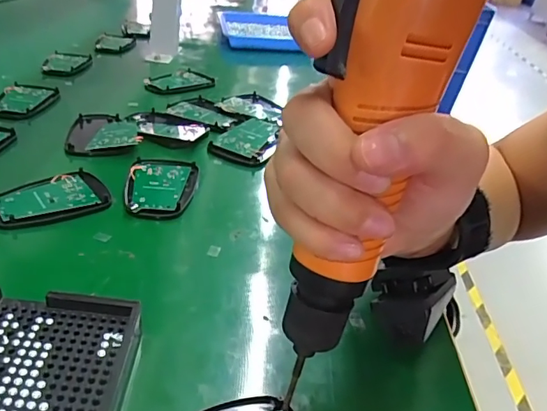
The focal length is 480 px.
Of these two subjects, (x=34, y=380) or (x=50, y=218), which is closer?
(x=34, y=380)

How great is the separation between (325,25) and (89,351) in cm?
19.9

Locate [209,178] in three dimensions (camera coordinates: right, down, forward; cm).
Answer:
(-6.4, -2.7, 45.9)

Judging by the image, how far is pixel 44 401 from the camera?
214 millimetres

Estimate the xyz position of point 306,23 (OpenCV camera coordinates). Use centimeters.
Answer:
(1.0, -5.8, 15.7)

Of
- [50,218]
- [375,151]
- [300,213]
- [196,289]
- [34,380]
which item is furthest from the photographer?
[50,218]

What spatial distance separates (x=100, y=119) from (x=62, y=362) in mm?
361

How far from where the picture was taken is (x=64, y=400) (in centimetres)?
21.7

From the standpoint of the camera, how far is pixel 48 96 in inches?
22.48

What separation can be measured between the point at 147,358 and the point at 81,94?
497mm

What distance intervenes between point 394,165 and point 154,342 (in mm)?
183

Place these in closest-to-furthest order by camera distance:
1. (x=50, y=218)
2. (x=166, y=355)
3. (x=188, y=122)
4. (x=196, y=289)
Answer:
(x=166, y=355) < (x=196, y=289) < (x=50, y=218) < (x=188, y=122)

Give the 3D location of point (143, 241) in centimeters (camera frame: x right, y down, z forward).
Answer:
(-10.2, 2.8, 35.8)

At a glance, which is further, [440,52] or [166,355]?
[166,355]

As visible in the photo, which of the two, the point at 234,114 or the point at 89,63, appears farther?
the point at 89,63

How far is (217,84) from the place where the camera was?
0.701 m

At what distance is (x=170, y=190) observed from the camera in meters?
0.413

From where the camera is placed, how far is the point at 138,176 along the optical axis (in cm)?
42.5

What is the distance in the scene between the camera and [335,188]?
0.556ft

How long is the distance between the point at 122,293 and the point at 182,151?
0.701 ft

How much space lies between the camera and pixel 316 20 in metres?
0.157

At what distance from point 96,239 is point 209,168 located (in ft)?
0.516

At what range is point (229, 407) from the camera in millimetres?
244
